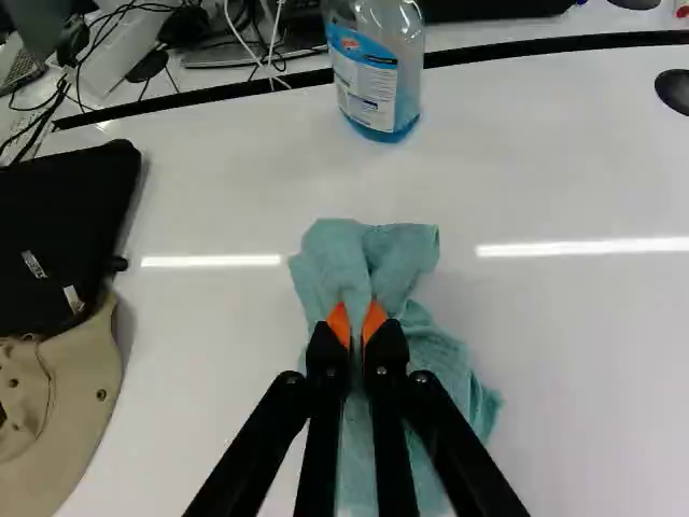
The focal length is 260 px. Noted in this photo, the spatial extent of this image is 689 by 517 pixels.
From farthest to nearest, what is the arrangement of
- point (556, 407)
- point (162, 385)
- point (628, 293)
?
point (162, 385)
point (628, 293)
point (556, 407)

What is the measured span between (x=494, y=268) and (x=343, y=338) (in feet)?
0.668

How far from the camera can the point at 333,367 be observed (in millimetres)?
123

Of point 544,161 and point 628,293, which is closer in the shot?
point 628,293

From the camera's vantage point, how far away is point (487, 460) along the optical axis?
0.088 metres

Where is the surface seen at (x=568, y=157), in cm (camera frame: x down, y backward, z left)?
(-13.0, -29.5, -25.2)

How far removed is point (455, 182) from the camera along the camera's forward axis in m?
0.305

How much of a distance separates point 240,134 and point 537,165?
402mm

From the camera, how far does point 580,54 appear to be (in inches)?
13.57

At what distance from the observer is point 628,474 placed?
193mm

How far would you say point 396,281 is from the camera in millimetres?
163

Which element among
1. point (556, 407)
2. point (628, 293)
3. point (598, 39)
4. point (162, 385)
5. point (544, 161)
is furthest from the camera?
point (598, 39)

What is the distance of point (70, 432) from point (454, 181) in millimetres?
506

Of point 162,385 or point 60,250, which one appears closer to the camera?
point 162,385

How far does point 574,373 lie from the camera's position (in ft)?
0.733

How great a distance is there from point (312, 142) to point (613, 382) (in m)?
0.419

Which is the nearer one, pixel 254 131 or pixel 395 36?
pixel 395 36

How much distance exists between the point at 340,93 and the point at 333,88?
9.2 cm

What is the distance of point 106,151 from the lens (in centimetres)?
36.3

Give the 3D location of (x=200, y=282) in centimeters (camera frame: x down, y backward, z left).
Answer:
(1.7, -30.8, 18.3)

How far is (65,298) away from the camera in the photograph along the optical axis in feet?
0.917

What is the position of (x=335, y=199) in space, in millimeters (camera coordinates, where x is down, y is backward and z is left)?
(-86, -320, 23)

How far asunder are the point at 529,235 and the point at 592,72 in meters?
0.273
